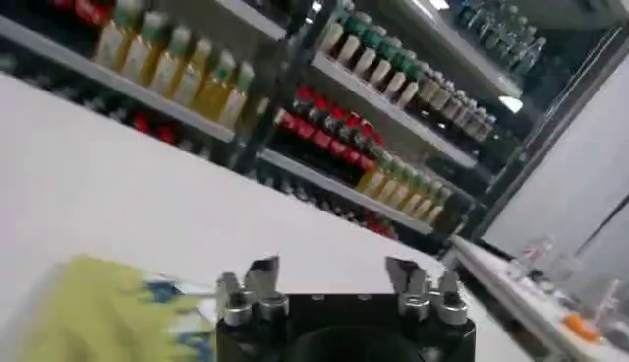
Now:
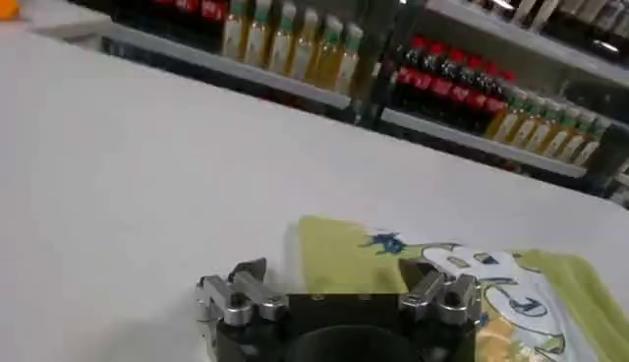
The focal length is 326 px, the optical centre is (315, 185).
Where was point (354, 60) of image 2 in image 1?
[242, 98]
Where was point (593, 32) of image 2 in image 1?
[441, 118]
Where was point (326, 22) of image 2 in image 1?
[220, 56]
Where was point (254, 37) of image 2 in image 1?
[136, 52]
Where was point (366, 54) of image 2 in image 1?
[254, 94]
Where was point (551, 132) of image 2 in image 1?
[409, 193]
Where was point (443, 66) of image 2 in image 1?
[325, 120]
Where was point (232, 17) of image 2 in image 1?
[113, 24]
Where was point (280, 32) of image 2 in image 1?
[168, 54]
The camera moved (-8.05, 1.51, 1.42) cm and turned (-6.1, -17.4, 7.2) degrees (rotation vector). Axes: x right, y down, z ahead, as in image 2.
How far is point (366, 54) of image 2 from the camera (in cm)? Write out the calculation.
In image 1: (254, 94)
Lens distortion: small
With the camera's turn undone = (254, 94) rotated by (6.1, 17.4, -7.2) degrees = (340, 59)
Parallax in x = 340 - 366 = -26 px
Pixels from centre = 340 - 315 = 25 px
Depth = (focal length × move right - pixels from centre × move ahead) / parallax = (326 × (-8.05) - 25 × 1.42) / (-26) = (-2624.3 - 35.5) / (-26) = -2659.8 / (-26) = 102.3 cm
